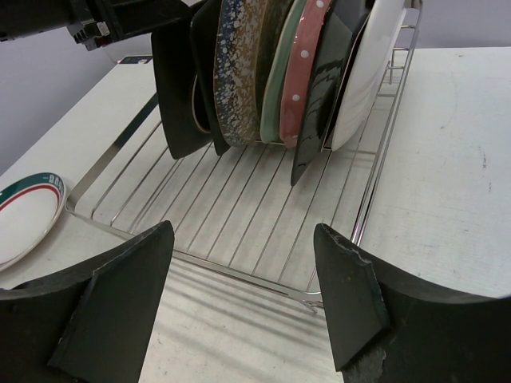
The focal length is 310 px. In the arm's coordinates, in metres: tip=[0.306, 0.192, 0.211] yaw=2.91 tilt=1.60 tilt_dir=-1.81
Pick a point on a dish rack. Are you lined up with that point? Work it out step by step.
Dish rack: at (243, 225)
Spot straight below the gripper: (309, 345)
Gap right in the image ≈ -0.066 m
Gap up in the image ≈ 0.147 m
Image right, in the arm's axes = (cos(yaw), sin(yaw)) = (cos(2.91), sin(2.91)) = (-0.973, 0.230)
Image up, in the arm's axes = (-sin(yaw), cos(yaw)) = (-0.230, -0.973)
Move = gap right * image right + gap up * image up = -0.066 * (-0.973, 0.230) + 0.147 * (-0.230, -0.973) = (0.030, -0.158) m
Target = tip + move = (0.306, 0.192) + (0.030, -0.158) = (0.336, 0.034) m
Distance to move = sqrt(0.030^2 + (-0.158)^2) = 0.161 m
Lined up (within 0.02 m)? 0.161 >= 0.02, so no
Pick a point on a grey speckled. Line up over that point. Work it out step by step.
Grey speckled: at (242, 16)
Spot straight below the gripper: (309, 345)
Gap right in the image ≈ 0.004 m
Gap up in the image ≈ 0.186 m
Image right, in the arm's axes = (cos(yaw), sin(yaw)) = (cos(2.91), sin(2.91)) = (-0.973, 0.230)
Image up, in the arm's axes = (-sin(yaw), cos(yaw)) = (-0.230, -0.973)
Move = gap right * image right + gap up * image up = 0.004 * (-0.973, 0.230) + 0.186 * (-0.230, -0.973) = (-0.047, -0.180) m
Target = tip + move = (0.306, 0.192) + (-0.047, -0.180) = (0.259, 0.012) m
Distance to move = sqrt((-0.047)^2 + (-0.180)^2) = 0.186 m
Lined up before the move (within 0.02 m)? 0.186 >= 0.02, so no
